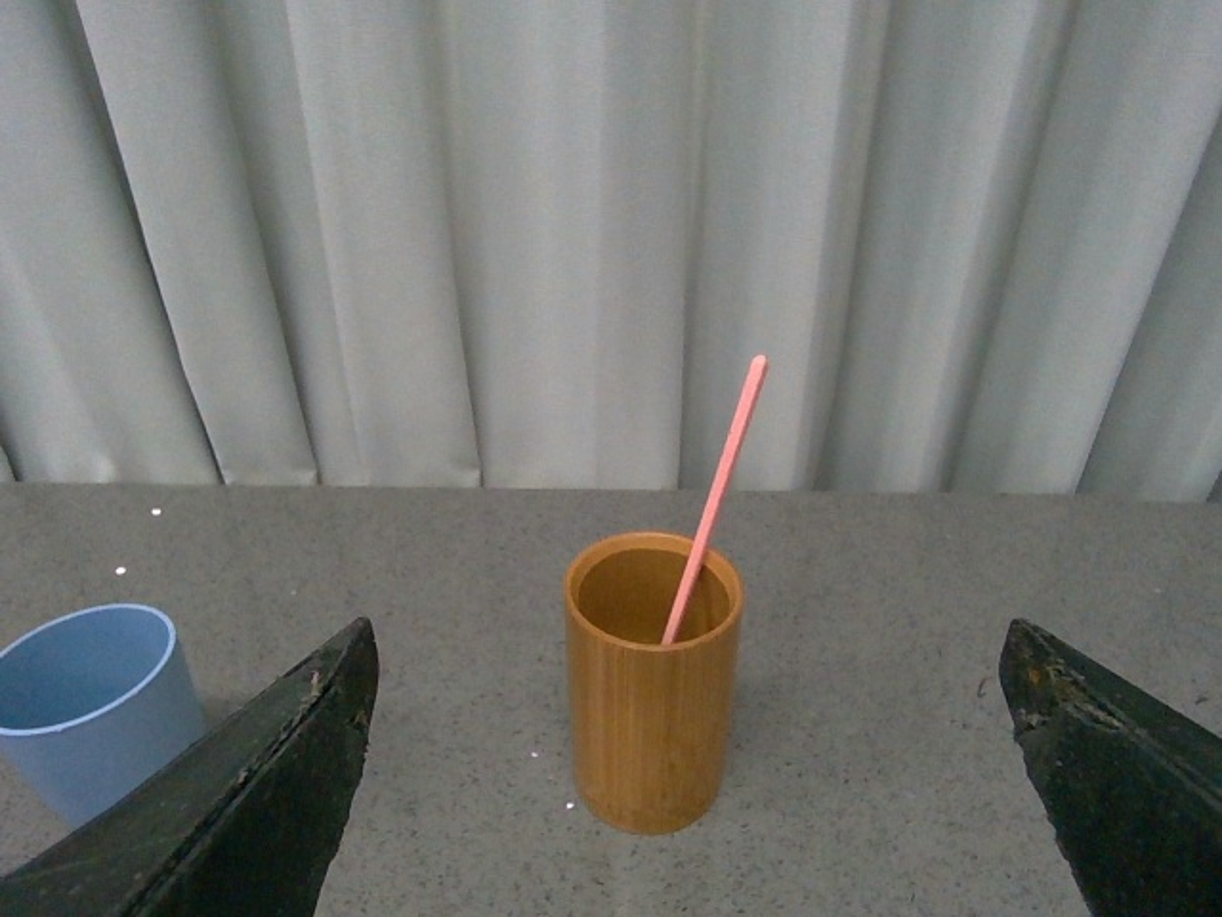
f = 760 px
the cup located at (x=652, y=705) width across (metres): 0.07
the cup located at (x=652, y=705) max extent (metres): 0.15
